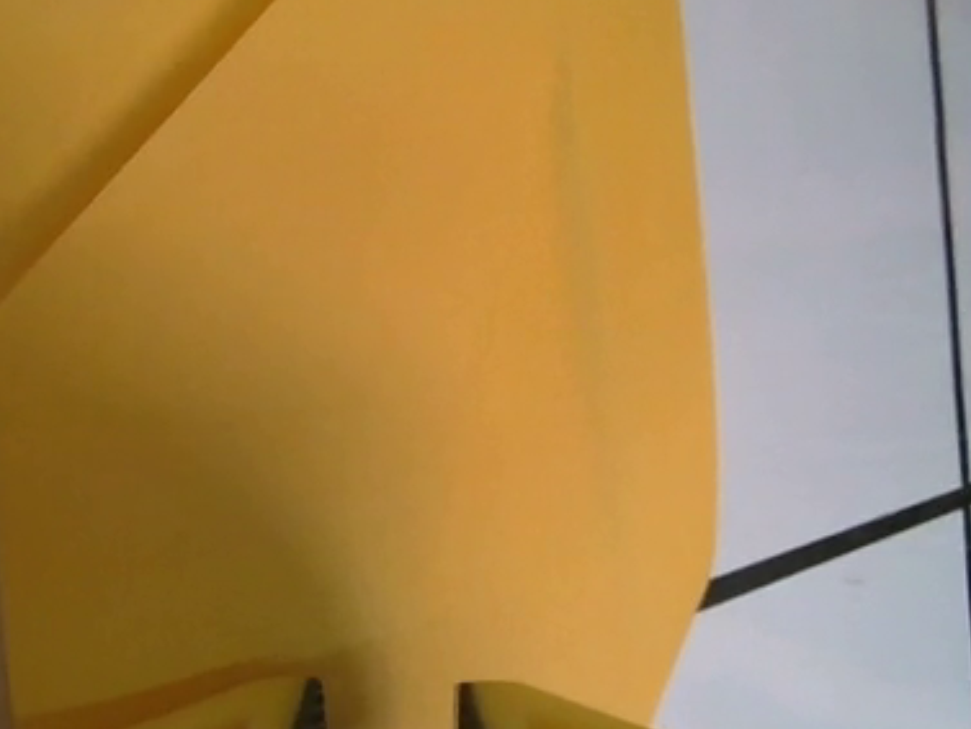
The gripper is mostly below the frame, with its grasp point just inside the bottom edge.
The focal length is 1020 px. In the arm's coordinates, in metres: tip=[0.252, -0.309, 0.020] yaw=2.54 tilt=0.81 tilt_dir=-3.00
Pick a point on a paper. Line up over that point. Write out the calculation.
Paper: at (356, 325)
Spot straight below the gripper: (314, 695)
Gap right in the image: about 0.006 m
Gap up in the image: about 0.038 m
Image right, in the arm's axes = (cos(yaw), sin(yaw)) = (cos(2.54), sin(2.54)) = (-0.824, 0.566)
Image up, in the arm's axes = (-sin(yaw), cos(yaw)) = (-0.566, -0.824)
Move = gap right * image right + gap up * image up = 0.006 * (-0.824, 0.566) + 0.038 * (-0.566, -0.824) = (-0.026, -0.028) m
New position = tip + move = (0.252, -0.309) + (-0.026, -0.028) = (0.226, -0.337) m
Length of the move = sqrt((-0.026)^2 + (-0.028)^2) = 0.038 m
Lined up already (within 0.02 m)? 0.038 >= 0.02, so no
